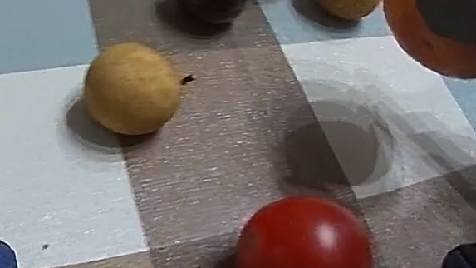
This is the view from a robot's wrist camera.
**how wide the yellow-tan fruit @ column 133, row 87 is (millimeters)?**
Looks like 27 mm.

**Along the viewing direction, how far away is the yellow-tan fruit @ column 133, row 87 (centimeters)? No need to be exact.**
Roughly 13 cm from the viewpoint.

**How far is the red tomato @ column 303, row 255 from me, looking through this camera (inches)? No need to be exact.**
It's 4 in away.

